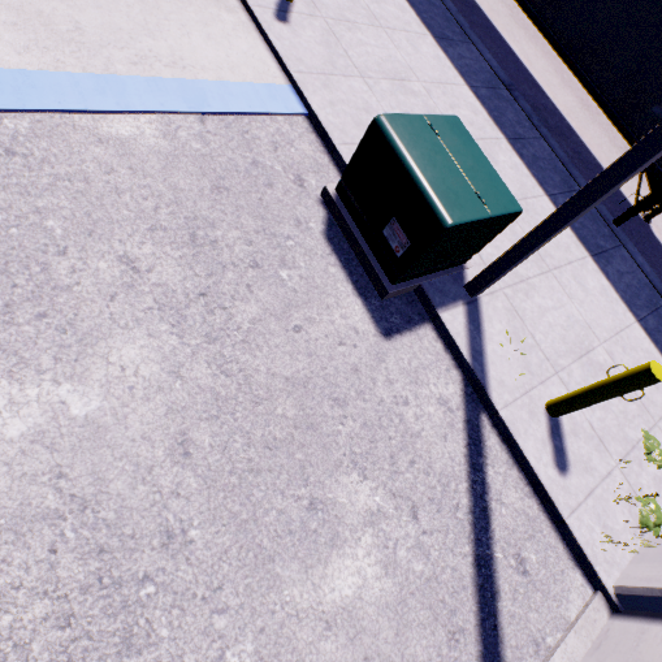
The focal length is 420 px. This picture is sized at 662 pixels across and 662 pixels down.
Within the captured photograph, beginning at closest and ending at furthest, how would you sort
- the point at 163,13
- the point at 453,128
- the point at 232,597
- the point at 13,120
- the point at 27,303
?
the point at 232,597 → the point at 27,303 → the point at 13,120 → the point at 453,128 → the point at 163,13

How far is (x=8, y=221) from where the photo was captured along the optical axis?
11.2 ft

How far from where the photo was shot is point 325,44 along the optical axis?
6.36 meters

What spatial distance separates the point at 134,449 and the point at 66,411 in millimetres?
530

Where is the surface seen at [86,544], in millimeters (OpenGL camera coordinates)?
(-1573, -1380, -2618)

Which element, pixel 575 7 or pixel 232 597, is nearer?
pixel 232 597

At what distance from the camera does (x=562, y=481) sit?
4310 millimetres

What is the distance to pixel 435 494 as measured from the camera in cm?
379

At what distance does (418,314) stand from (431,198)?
4.44 ft

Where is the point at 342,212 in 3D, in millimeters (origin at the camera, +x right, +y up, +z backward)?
(139, 1327, -4820)

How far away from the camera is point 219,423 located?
10.9 ft

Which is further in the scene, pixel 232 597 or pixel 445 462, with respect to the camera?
pixel 445 462

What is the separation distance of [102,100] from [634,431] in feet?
23.5

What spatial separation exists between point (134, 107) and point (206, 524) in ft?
13.6

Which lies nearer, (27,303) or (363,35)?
(27,303)

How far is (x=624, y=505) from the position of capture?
4528 millimetres

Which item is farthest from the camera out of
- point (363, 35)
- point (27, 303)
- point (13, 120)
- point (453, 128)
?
point (363, 35)

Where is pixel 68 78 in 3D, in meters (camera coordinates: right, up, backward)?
(-2.56, 2.45, -4.27)

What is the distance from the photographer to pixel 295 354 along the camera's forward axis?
390 cm

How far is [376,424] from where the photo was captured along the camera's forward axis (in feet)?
12.8

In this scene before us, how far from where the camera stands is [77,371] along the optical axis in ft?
10.1

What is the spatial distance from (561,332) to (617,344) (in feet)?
3.78

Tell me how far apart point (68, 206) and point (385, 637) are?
14.4 feet
